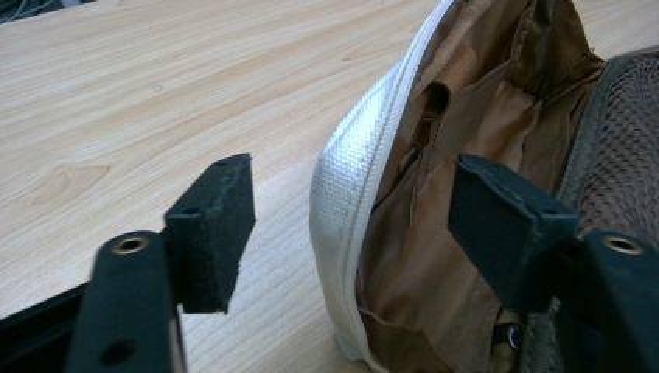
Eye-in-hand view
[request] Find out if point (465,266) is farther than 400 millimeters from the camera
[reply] no
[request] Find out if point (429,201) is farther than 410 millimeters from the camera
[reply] no
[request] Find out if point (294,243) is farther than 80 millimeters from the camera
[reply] yes
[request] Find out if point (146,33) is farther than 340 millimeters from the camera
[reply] no
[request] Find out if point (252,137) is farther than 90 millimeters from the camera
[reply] yes
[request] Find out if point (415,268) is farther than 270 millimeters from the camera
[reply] no
